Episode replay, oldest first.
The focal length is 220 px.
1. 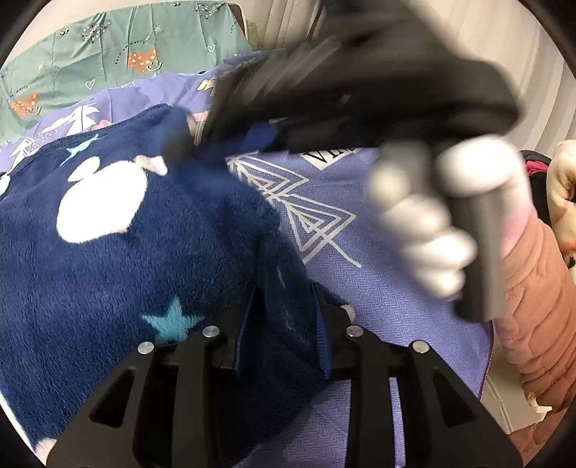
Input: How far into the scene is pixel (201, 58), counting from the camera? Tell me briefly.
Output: 73.7 cm or so.
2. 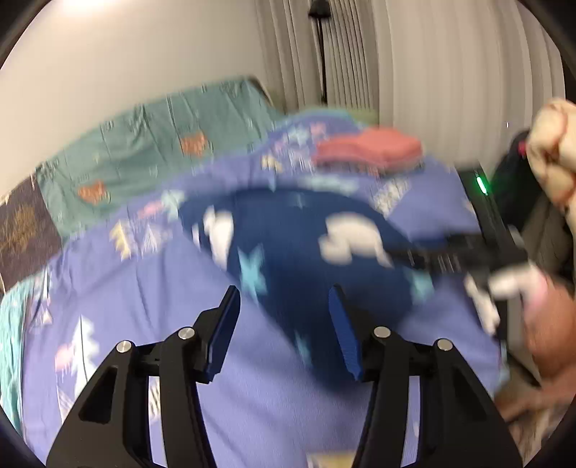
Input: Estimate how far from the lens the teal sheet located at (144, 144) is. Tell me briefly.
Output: Close to 86.7 cm.
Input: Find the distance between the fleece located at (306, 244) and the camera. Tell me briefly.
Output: 22.2 cm from the camera.
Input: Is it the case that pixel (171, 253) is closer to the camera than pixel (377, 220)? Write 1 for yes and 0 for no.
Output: 0
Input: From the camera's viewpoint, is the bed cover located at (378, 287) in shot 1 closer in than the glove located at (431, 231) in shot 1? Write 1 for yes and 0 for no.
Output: 0
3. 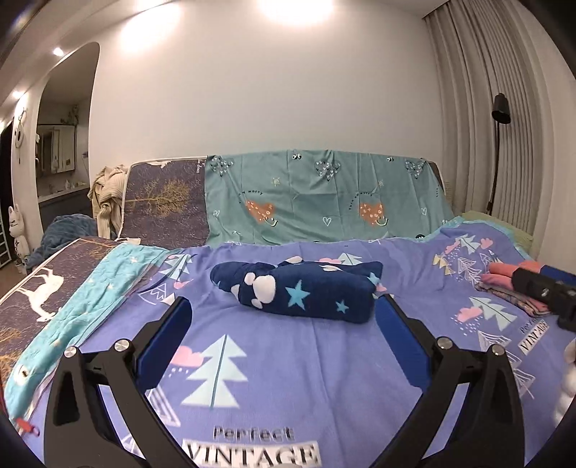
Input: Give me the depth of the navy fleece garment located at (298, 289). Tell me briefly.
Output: The navy fleece garment located at (298, 289) sits about 44.7 cm away.
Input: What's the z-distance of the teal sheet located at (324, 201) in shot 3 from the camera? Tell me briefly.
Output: 111.6 cm, roughly.
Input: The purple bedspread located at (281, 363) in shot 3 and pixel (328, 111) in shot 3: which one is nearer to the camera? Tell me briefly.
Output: Pretty sure it's the purple bedspread located at (281, 363) in shot 3.
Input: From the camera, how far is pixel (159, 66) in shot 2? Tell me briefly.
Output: Close to 84.6 cm.
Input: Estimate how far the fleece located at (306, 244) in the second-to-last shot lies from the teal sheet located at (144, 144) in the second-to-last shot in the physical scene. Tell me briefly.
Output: Estimated: 106.9 cm.
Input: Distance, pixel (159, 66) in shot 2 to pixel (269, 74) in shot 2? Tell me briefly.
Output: It's about 85.9 cm.
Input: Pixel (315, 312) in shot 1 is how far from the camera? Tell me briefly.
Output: About 10.2 cm.
